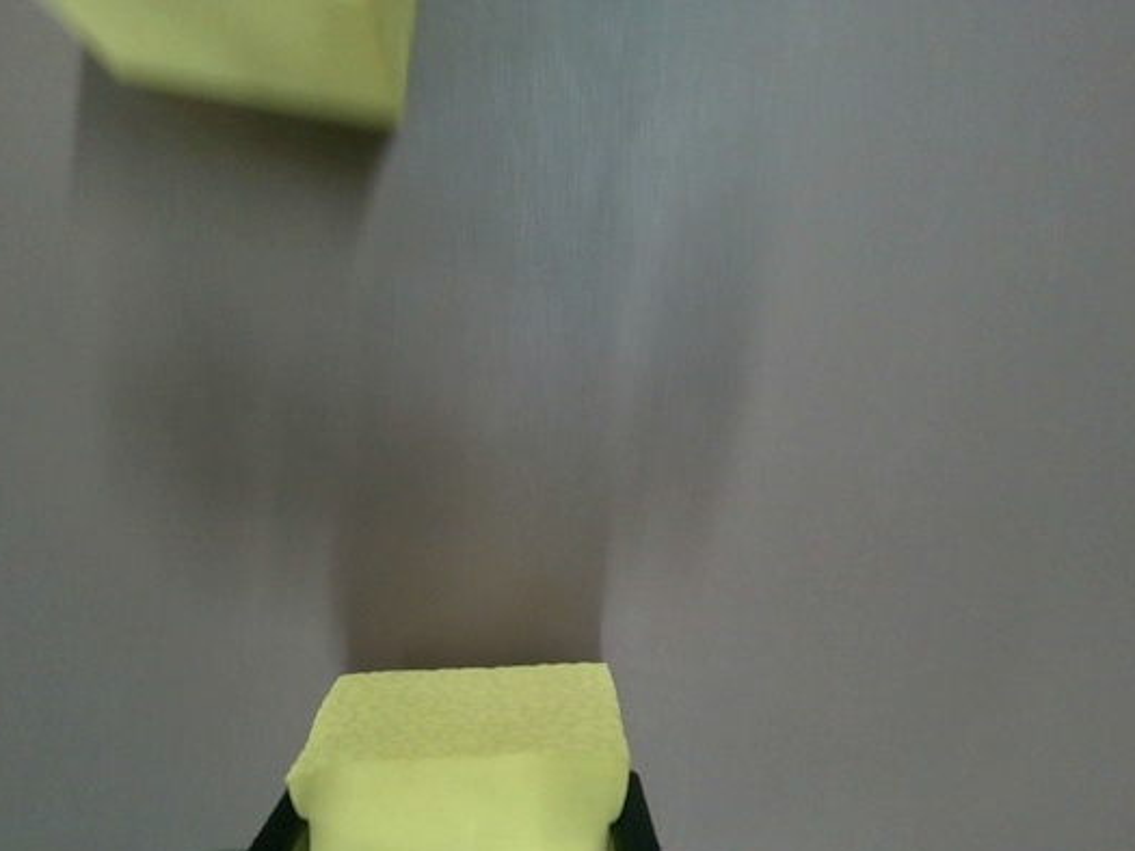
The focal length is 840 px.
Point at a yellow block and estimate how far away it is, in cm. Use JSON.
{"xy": [457, 793], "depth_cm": 12.8}
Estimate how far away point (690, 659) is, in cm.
20.4
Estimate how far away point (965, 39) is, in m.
0.18
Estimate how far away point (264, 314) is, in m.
0.19
